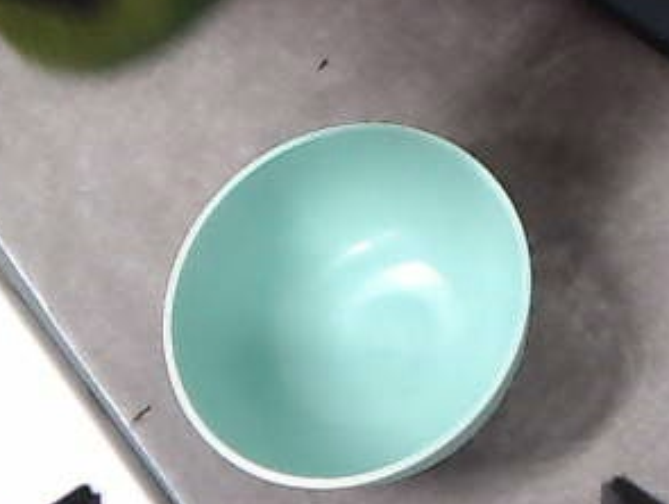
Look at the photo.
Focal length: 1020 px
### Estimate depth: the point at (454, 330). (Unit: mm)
The point at (454, 330) sits about 356mm away.

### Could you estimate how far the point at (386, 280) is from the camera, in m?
The depth is 0.372m.

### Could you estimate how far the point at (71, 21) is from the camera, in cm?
18.0cm, roughly.

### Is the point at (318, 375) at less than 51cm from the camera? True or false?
True.

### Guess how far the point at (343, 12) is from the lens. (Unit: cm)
That's 43.2cm.

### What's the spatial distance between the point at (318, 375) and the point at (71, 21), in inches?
Roughly 8.1in in a straight line.

